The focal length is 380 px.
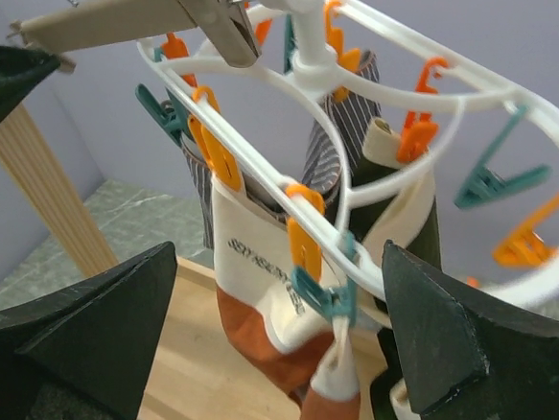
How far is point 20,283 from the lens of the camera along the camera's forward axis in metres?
0.750

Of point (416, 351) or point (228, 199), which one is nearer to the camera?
point (416, 351)

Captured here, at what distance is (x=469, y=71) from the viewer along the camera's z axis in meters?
0.188

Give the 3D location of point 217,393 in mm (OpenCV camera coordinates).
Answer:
(-91, 269, 556)

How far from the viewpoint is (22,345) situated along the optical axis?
0.219 feet

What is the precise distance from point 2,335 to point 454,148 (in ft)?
1.727

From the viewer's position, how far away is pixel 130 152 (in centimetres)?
83.3

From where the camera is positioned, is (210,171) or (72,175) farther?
(72,175)

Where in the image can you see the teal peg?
(325, 298)

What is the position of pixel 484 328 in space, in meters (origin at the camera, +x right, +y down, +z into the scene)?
(0.039, 0.022, 0.070)

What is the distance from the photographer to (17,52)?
0.310 metres

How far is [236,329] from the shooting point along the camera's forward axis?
305 mm

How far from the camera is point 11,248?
777 millimetres

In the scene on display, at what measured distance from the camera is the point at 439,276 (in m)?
0.104

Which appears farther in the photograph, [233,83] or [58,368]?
[233,83]

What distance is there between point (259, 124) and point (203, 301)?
32.0cm

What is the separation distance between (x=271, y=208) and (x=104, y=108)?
2.133 feet

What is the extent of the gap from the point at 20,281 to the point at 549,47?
0.929 meters

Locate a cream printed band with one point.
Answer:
(254, 265)
